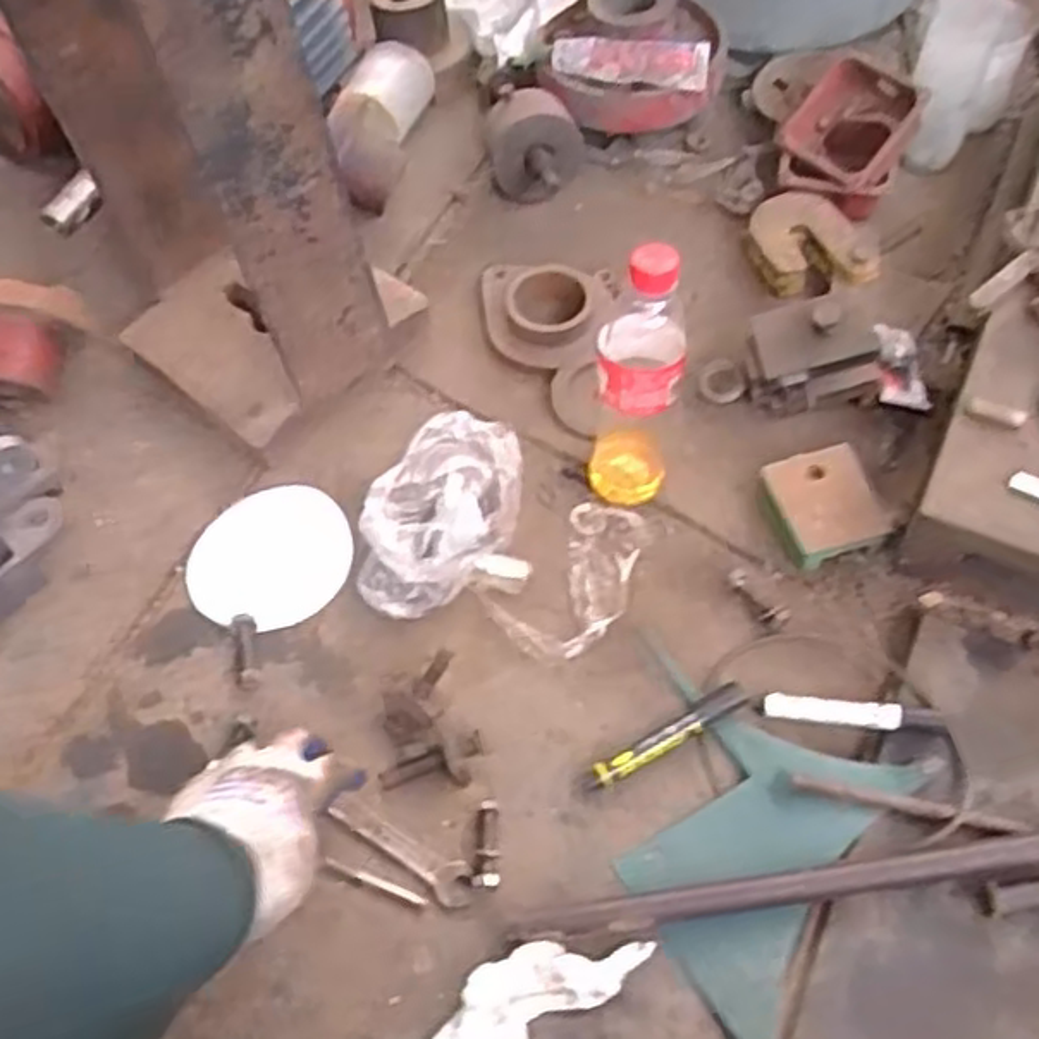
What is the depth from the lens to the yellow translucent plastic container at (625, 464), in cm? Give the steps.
Opposite edges: (586, 468), (665, 468)
True size across the line of sight ≈ 6.4 cm
Size in pixels = 665 − 586 = 79 px
Focal length ≈ 1070 px
Depth = focal length × true size / size in pixels = 1070 × 6.4 / 79 = 86.7 cm
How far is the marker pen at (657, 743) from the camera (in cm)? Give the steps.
Opposite edges: (584, 787), (742, 689)
True size across the line of sight ≈ 13.1 cm
Size in pixels = √((742 − 584)² + (787 − 689)²) = 186 px
Depth = focal length × true size / size in pixels = 1070 × 13.1 / 186 = 75.4 cm
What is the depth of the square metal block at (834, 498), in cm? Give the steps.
Opposite edges: (771, 526), (873, 488)
True size across the line of sight ≈ 8.5 cm
Size in pixels = √((873 − 771)² + (526 − 488)²) = 109 px
Depth = focal length × true size / size in pixels = 1070 × 8.5 / 109 = 83.4 cm
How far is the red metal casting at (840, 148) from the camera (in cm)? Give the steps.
Opposite edges: (854, 54), (786, 190)
True size across the line of sight ≈ 14.7 cm
Size in pixels = √((854 − 786)² + (190 − 54)²) = 152 px
Depth = focal length × true size / size in pixels = 1070 × 14.7 / 152 = 103.5 cm
